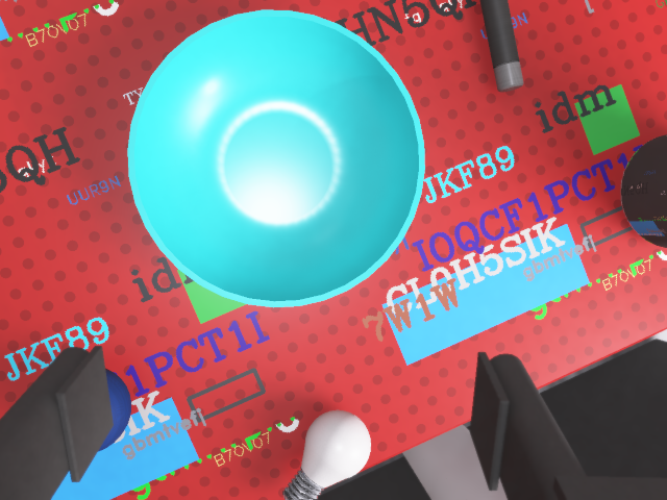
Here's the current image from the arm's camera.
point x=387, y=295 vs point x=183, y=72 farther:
point x=387, y=295
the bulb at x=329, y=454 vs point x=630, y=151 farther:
point x=630, y=151
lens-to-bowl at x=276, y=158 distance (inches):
12.0
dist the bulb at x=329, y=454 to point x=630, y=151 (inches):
9.5
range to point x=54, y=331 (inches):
11.8
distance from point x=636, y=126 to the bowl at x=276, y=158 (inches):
8.2
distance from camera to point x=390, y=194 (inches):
11.7
